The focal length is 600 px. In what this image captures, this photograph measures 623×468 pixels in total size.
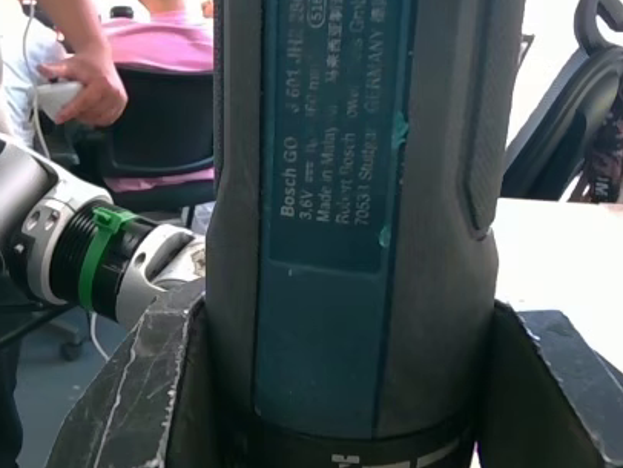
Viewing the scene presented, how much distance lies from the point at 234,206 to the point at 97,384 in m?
0.025

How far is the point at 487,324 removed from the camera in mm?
78

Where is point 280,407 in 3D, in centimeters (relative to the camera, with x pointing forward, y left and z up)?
(7.5, 0.4, -2.2)

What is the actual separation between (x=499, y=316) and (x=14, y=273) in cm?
27.5

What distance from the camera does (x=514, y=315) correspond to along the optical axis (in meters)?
0.076

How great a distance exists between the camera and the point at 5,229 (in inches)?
11.17

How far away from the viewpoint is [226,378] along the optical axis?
7.8 cm

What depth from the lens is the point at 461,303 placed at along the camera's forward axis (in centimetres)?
7.2

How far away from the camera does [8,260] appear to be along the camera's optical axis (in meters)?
0.289

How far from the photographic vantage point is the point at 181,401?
2.52 inches

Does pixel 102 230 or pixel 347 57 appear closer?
pixel 347 57

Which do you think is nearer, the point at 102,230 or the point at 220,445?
the point at 220,445

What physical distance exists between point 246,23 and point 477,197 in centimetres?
3.2

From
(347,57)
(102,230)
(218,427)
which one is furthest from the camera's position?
(102,230)

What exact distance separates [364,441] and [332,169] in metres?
0.034

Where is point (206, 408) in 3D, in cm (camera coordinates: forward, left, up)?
(7.6, 1.3, -2.2)

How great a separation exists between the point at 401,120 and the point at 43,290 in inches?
10.81

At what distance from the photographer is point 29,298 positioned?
31.3 cm

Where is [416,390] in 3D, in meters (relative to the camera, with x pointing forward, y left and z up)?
(0.073, -0.013, -0.019)

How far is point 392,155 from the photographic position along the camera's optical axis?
0.063 metres

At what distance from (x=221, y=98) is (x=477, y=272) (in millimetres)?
36

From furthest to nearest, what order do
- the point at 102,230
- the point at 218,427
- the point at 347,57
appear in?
1. the point at 102,230
2. the point at 218,427
3. the point at 347,57
